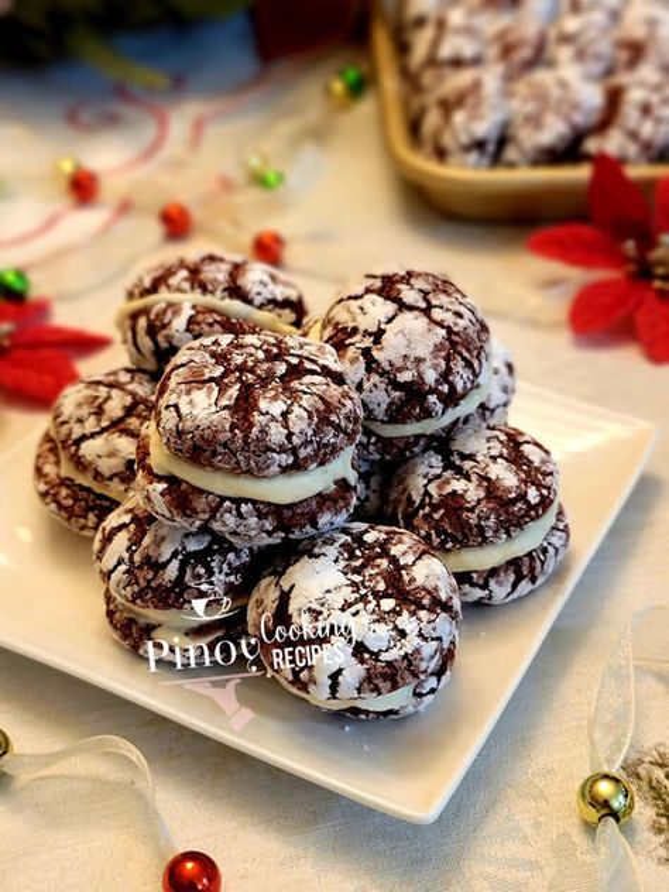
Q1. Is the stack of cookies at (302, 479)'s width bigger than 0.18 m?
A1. No

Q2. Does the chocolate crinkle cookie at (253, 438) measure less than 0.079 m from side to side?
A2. Yes

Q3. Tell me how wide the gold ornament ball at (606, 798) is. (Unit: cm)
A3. Close to 1.4 cm.

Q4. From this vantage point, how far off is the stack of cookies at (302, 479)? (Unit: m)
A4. About 0.399 m.

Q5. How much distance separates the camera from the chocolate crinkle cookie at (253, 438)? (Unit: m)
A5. 0.390 m or so.

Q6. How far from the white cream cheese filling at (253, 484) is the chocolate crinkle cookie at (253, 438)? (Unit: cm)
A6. About 1.3 cm.

